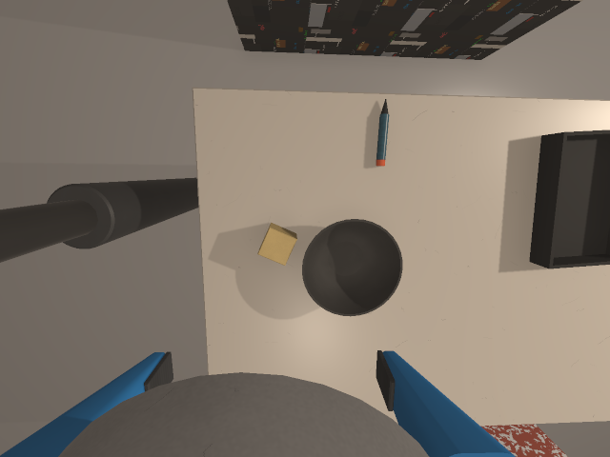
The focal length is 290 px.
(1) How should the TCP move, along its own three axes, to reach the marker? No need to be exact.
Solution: 123 millimeters to the right, 119 millimeters up, 319 millimeters forward
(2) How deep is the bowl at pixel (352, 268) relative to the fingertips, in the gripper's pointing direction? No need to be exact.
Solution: 324 millimeters
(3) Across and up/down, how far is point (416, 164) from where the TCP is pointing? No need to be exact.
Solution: 178 millimeters to the right, 82 millimeters up
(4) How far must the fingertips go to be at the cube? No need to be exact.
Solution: 285 millimeters
